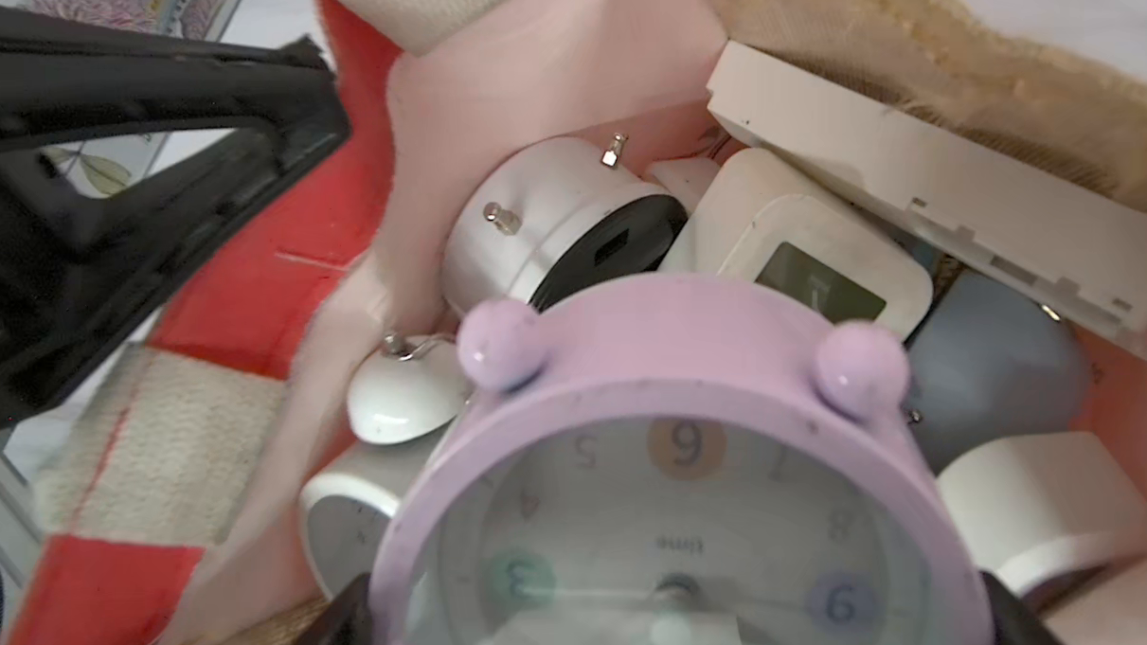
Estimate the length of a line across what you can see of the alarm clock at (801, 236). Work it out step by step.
True size ≈ 7.6 cm
Edge pixels: (696, 205), (930, 275)
Size in pixels = √((930 - 696)² + (275 - 205)²) = 244 px
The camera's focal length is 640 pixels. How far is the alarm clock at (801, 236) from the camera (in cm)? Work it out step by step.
Depth = focal length · true size / size in pixels = 640 · 7.6 / 244 = 19.9 cm
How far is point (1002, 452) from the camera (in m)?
0.163
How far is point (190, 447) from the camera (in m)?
0.144
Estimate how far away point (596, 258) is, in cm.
20.0
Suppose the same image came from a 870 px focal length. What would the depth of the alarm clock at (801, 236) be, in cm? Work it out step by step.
Depth = focal length · true size / size in pixels = 870 · 7.6 / 244 = 27.1 cm
